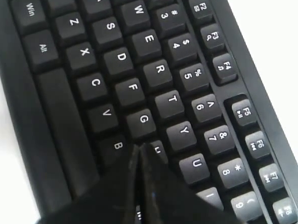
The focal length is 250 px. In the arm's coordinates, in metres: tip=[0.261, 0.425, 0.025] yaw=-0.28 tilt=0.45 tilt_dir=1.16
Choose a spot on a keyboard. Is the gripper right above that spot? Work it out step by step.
Keyboard: at (121, 57)
Spot straight below the gripper: (135, 169)
Gap right in the image ≈ -0.010 m
Gap up in the image ≈ 0.063 m
Image right, in the arm's axes = (cos(yaw), sin(yaw)) = (cos(-0.28), sin(-0.28)) = (0.961, -0.276)
Image up, in the arm's axes = (-sin(yaw), cos(yaw)) = (0.276, 0.961)
Move = gap right × image right + gap up × image up = -0.010 × (0.961, -0.276) + 0.063 × (0.276, 0.961) = (0.008, 0.063) m
Goal = tip + move = (0.261, 0.425) + (0.008, 0.063) = (0.269, 0.488) m
Distance to move = √(0.008² + 0.063²) = 0.064 m
Lined up (within 0.02 m)? 0.064 ≥ 0.02, so no
